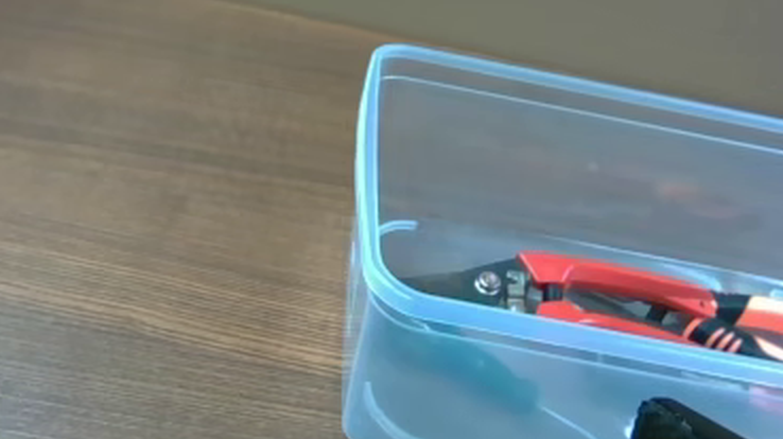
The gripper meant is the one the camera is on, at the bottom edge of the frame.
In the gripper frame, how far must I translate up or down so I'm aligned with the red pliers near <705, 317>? It's 141 mm down.
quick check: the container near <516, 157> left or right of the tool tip right
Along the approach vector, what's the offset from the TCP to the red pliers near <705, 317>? That'd be 215 mm.
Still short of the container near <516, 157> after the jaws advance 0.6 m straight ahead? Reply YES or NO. NO
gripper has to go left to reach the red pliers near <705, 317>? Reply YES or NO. NO
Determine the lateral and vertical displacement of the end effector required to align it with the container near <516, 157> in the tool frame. Go 113 mm right and 80 mm down.
